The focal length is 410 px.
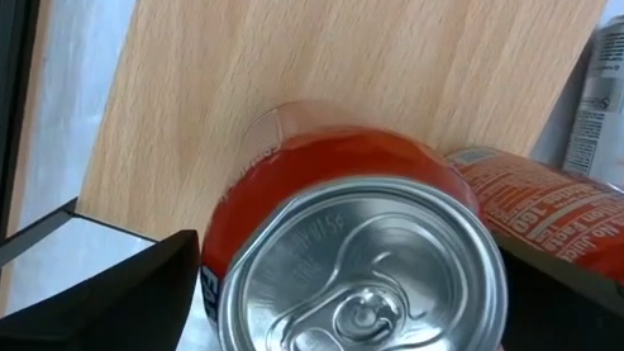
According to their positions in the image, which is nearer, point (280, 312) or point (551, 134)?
point (280, 312)

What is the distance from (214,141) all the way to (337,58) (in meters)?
0.067

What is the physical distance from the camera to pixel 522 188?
138 millimetres

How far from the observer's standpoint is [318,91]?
188mm

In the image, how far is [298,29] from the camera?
18.1cm

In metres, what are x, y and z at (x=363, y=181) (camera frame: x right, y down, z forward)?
(0.009, 0.001, 0.074)

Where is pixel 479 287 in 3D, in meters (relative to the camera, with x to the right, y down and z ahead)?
(0.032, 0.021, 0.080)

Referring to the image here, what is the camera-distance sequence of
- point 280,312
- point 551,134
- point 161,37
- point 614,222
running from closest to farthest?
point 280,312, point 614,222, point 161,37, point 551,134

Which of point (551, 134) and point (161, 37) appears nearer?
point (161, 37)

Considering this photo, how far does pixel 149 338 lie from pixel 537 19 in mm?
204

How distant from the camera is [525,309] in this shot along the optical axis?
0.085 meters

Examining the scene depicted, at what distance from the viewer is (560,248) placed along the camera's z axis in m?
0.108

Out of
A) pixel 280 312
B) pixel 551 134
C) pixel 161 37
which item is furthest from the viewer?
pixel 551 134

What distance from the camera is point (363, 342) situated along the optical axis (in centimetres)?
8.0

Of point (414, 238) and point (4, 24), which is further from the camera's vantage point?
point (4, 24)

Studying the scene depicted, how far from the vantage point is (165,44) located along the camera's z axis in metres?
0.175

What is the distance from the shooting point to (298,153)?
0.085 meters

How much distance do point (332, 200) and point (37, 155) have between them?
221mm

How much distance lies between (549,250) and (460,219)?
0.050 metres

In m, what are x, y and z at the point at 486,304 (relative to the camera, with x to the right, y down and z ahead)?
(0.034, 0.025, 0.080)

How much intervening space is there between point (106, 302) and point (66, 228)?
207 millimetres

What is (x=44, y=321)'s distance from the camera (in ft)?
0.191

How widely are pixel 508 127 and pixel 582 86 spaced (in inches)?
3.20
